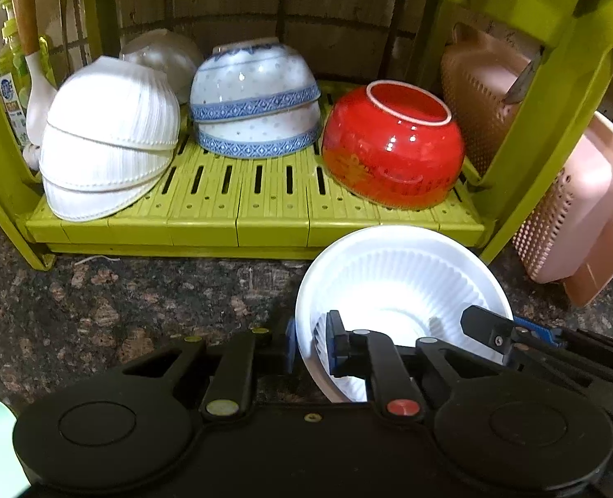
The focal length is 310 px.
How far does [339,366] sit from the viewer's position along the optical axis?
4.13 inches

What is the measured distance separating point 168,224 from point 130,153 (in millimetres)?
59

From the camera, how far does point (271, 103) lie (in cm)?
22.4

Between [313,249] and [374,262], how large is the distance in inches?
2.21

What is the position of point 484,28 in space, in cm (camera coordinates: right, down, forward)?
(27.1, -33.8, 31.9)

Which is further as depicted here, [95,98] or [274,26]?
[274,26]

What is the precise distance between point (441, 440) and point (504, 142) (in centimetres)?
23.1

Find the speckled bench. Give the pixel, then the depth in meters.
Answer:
[147,299], 0.222 meters

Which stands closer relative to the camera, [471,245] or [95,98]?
[95,98]

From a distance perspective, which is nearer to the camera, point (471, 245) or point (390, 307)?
point (390, 307)

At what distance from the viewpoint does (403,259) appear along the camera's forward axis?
19.7 centimetres

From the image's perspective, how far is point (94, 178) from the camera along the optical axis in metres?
0.173

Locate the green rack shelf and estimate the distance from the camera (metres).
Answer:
[246,191], 0.226 metres

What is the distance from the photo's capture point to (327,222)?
0.700 feet

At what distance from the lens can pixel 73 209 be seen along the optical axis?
181mm

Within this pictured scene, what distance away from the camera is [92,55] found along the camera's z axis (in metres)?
0.252

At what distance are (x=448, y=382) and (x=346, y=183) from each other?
185mm

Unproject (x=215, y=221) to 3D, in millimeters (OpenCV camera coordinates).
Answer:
(-63, -19, 205)

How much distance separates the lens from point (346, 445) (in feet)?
0.165
